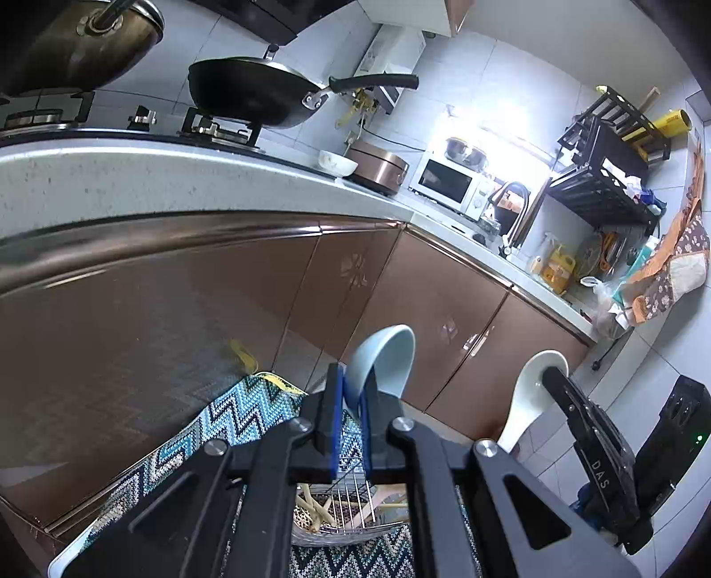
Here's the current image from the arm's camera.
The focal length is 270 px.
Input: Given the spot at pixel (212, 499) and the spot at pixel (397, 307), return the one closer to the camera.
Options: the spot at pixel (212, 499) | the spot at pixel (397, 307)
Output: the spot at pixel (212, 499)
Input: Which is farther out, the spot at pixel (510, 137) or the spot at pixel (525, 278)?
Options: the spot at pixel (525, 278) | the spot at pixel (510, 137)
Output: the spot at pixel (510, 137)
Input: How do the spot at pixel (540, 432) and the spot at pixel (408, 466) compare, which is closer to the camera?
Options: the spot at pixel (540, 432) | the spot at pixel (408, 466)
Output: the spot at pixel (408, 466)
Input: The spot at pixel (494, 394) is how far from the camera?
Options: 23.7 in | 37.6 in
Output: 37.6 in
